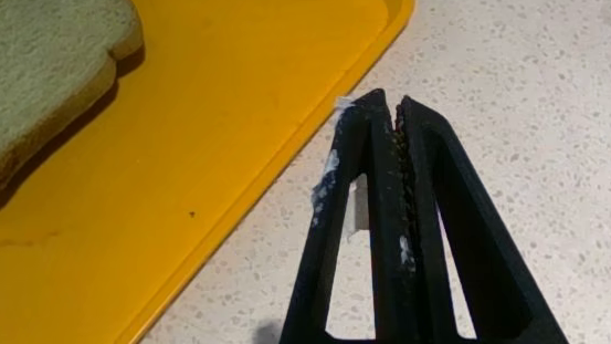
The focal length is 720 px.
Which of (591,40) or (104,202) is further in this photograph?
(591,40)

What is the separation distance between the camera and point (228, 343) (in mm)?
345

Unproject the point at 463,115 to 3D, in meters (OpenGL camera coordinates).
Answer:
(0.088, 0.032, -0.404)

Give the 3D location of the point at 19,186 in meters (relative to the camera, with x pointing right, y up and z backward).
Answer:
(-0.150, -0.007, -0.383)

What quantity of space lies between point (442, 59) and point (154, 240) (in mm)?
193

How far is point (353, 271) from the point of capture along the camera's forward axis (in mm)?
356

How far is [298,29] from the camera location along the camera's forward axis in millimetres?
431

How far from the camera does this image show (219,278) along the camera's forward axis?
0.360 meters

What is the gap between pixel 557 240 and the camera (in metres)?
0.367

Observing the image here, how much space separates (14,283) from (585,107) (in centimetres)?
31.6

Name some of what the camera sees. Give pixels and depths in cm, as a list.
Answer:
- yellow tray (238, 20): 43.4 cm
- bread (6, 69): 37.5 cm

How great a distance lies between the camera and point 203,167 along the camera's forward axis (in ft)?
1.270

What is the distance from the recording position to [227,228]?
1.187ft

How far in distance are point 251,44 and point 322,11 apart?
0.162 feet

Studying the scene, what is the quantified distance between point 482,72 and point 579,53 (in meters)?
0.061

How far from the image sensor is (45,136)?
1.210 feet

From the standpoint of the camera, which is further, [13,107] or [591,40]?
[591,40]
